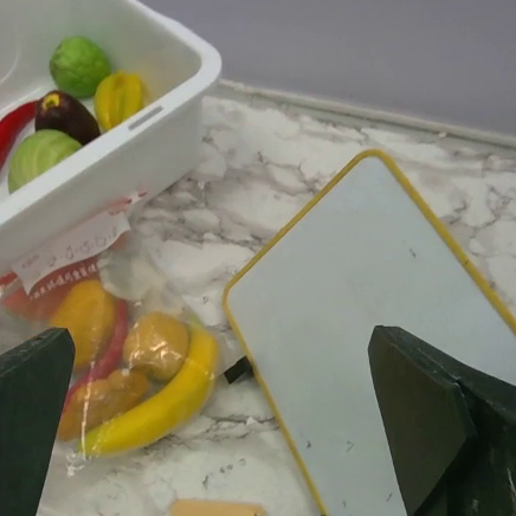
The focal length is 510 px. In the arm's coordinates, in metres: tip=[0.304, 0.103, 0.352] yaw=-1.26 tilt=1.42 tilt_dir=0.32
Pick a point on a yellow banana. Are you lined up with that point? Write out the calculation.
Yellow banana: at (159, 414)
Going straight down, the gripper lands at: (250, 497)
Offset right in the image ≈ -0.077 m
Offset up in the image ≈ 0.061 m
Image right, in the arm's axes = (cos(yaw), sin(yaw)) = (cos(-1.26), sin(-1.26)) = (0.306, -0.952)
Image up, in the arm's axes = (-sin(yaw), cos(yaw)) = (0.952, 0.306)
Move = offset right × image right + offset up × image up = -0.077 × (0.306, -0.952) + 0.061 × (0.952, 0.306) = (0.035, 0.092) m
Goal = tip + move = (0.304, 0.103) + (0.035, 0.092) = (0.339, 0.195) m
Distance to move = √(0.035² + 0.092²) = 0.098 m
Lined up (within 0.02 m)? 0.098 ≥ 0.02, so no
